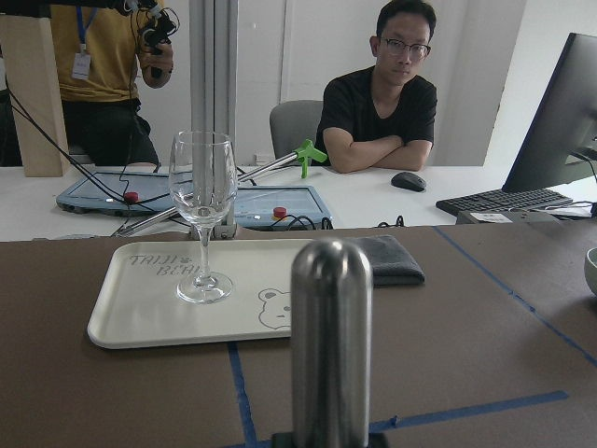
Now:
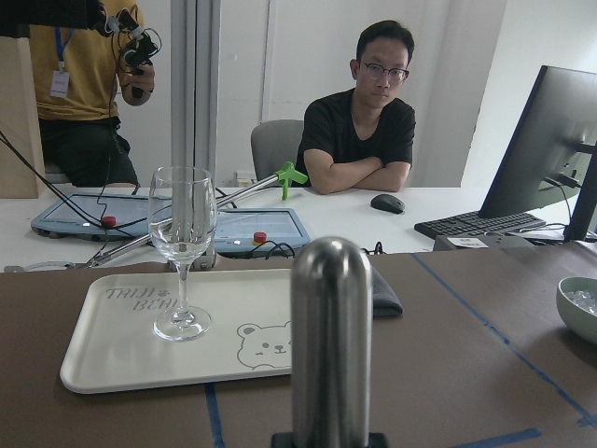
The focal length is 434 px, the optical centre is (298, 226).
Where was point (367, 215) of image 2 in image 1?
[388, 192]
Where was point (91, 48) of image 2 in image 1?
[113, 31]
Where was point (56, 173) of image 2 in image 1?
[79, 153]
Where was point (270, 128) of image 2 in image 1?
[289, 108]
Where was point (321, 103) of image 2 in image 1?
[340, 81]
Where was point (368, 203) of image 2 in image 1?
[389, 181]
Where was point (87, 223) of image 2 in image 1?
[110, 199]
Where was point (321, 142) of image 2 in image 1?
[340, 120]
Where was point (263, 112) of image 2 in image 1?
[282, 94]
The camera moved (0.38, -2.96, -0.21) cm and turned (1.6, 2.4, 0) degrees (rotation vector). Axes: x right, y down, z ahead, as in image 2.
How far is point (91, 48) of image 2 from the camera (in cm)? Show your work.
Same point in image 1: (113, 31)
Lens distortion: small
Without the rotation = (113, 31) rotated by (-1.6, -2.4, 0) degrees = (94, 42)
Shift in y = 42 - 48 = -6 px, too small to triangulate
Estimated depth ~ 157.3 cm
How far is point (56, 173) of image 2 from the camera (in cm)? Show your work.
Same point in image 1: (79, 153)
Lens distortion: small
Without the rotation = (79, 153) rotated by (-1.6, -2.4, 0) degrees = (57, 164)
Shift in y = 164 - 173 = -9 px, too small to triangulate
Estimated depth ~ 145.5 cm
